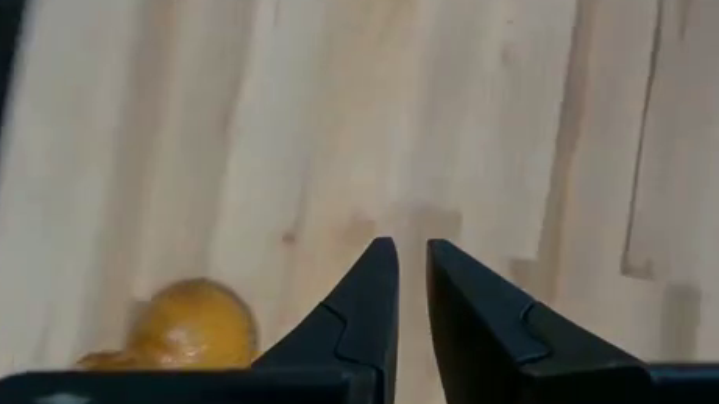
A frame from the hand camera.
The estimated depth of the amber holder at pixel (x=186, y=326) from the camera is 257 mm.
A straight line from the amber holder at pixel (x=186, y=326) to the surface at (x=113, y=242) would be 80 mm long.
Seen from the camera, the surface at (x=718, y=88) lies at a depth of 266 mm.
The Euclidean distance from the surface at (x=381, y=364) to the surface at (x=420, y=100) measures 236 mm.
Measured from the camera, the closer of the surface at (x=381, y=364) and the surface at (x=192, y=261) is the surface at (x=381, y=364).
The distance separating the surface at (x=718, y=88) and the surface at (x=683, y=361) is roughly 148 mm.
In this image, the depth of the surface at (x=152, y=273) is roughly 295 mm.
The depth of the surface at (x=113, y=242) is 298 mm.
